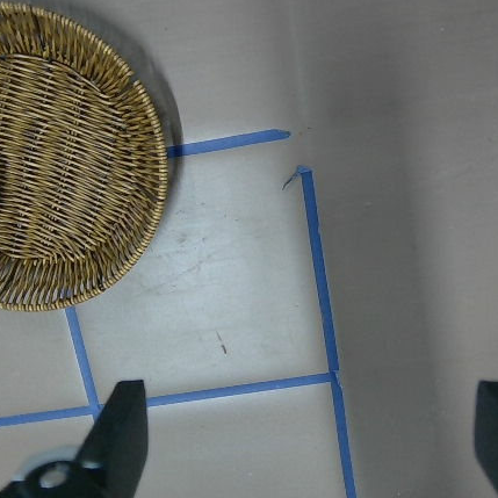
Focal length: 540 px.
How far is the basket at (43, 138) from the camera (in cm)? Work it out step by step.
Actual size ≈ 25.6 cm
Edge pixels: (24, 5), (24, 310)
Size in pixels = 310 - 5 = 305 px
Distance from the camera = focal length * actual size / size in pixels = 540 * 25.6 / 305 = 45.3 cm
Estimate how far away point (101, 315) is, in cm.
51.9
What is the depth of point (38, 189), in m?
0.483
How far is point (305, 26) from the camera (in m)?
0.450
